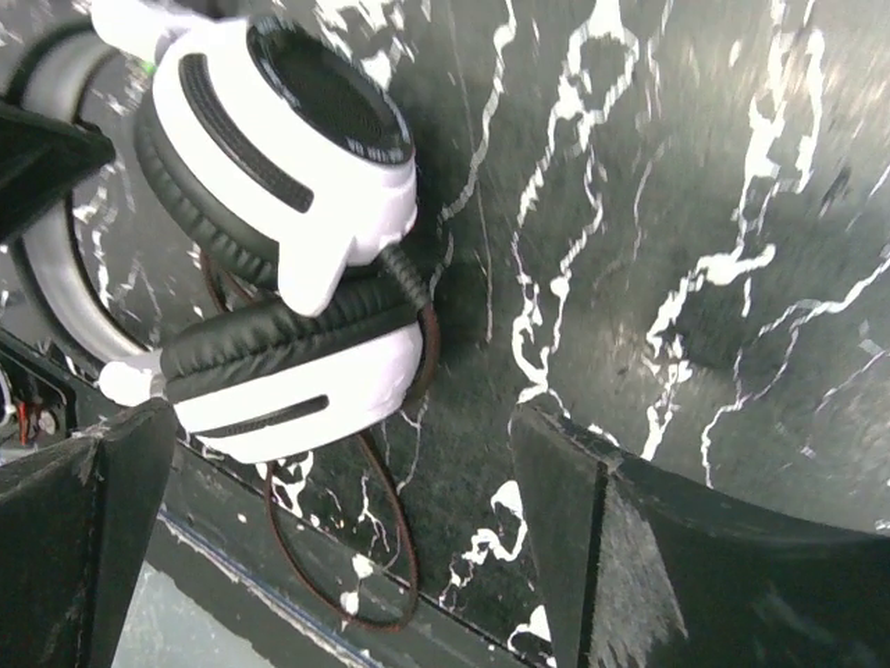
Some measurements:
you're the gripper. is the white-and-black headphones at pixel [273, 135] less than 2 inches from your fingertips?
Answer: No
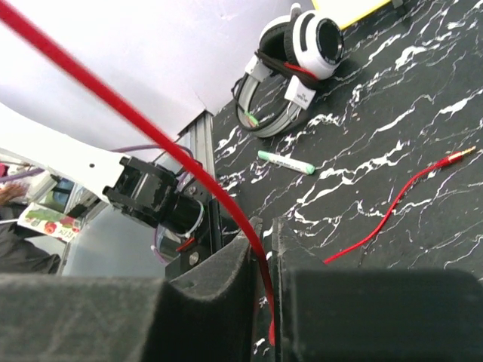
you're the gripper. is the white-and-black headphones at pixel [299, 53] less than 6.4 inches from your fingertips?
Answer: No
